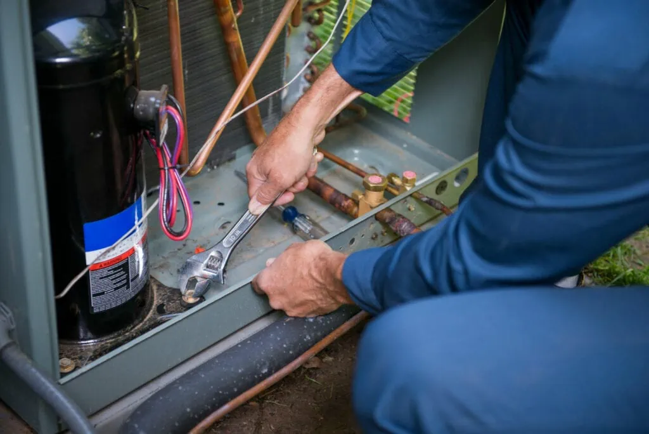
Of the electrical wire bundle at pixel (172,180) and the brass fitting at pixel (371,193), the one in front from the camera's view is the electrical wire bundle.
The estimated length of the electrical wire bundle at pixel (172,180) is 0.2 m.
